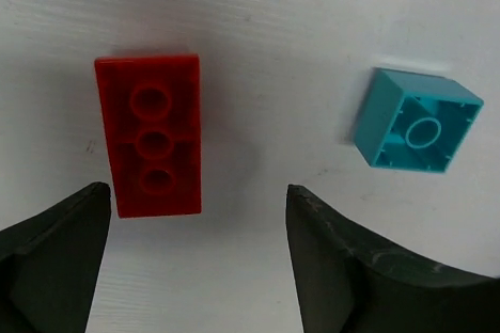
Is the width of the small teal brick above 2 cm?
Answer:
Yes.
